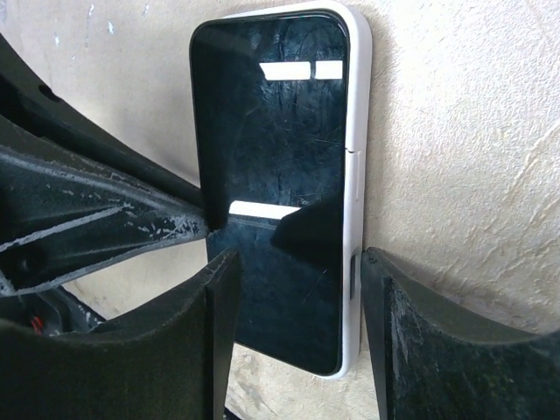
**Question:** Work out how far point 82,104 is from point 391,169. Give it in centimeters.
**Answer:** 23 cm

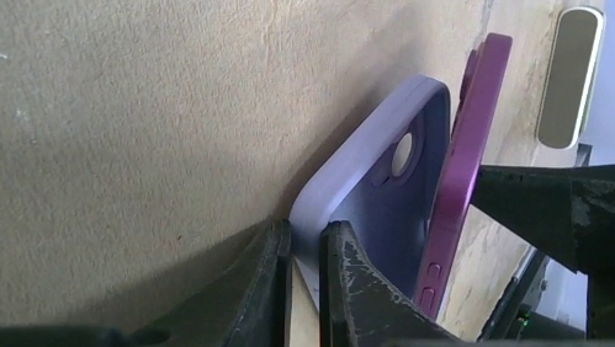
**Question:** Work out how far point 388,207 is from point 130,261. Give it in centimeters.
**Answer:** 9 cm

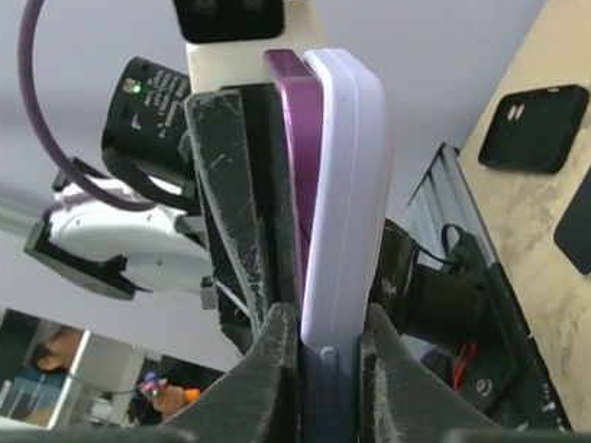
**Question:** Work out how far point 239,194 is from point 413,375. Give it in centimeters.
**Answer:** 14 cm

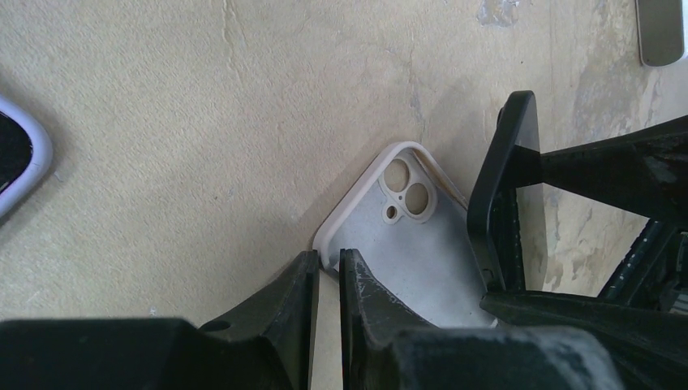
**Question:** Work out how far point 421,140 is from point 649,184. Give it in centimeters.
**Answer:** 10 cm

